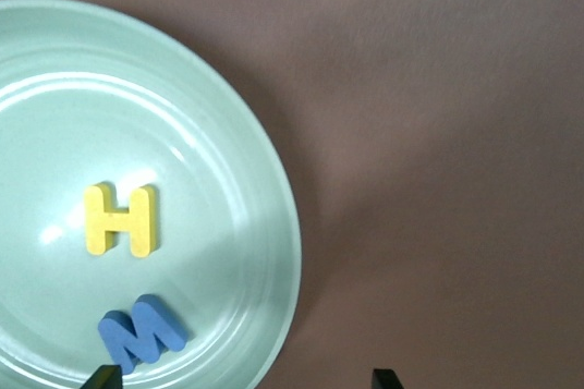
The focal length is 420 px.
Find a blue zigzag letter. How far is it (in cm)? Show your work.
Location: (136, 337)
Endpoints: (131, 310), (156, 360)
Size in the image = √((156 − 131)² + (360 − 310)²) = 56 px
Physical size ≈ 2.9 cm
Distance = focal length × physical size / size in the image = 420 × 2.9 / 56 = 21.8 cm
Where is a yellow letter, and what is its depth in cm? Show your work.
Location: (102, 219)
Endpoints: (85, 220), (155, 220)
Size in the image = 155 − 85 = 70 px
Physical size ≈ 3.2 cm
Distance = focal length × physical size / size in the image = 420 × 3.2 / 70 = 19.2 cm
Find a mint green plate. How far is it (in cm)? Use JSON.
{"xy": [55, 97], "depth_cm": 18.0}
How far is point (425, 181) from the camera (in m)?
0.192
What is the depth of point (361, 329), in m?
0.211
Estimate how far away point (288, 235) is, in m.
0.184
